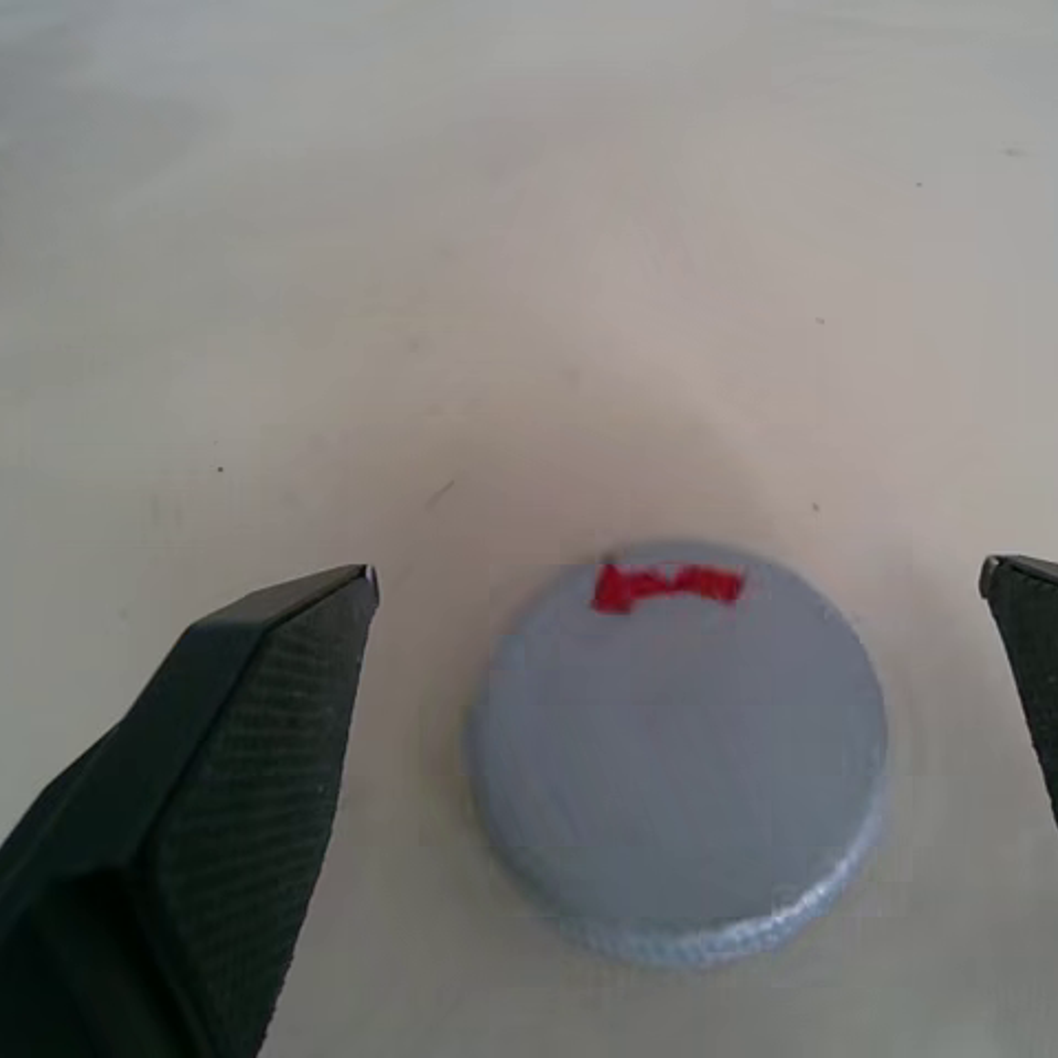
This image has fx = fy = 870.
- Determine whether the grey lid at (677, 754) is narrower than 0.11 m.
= yes
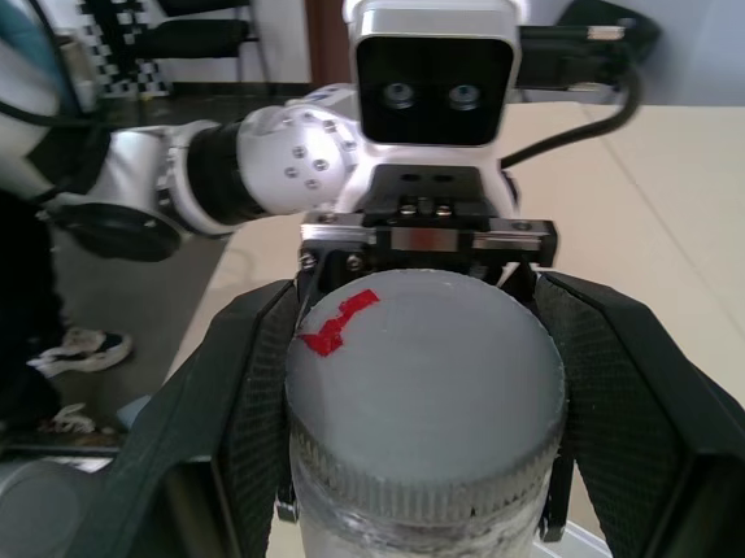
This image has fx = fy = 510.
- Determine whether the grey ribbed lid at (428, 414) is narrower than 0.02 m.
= no
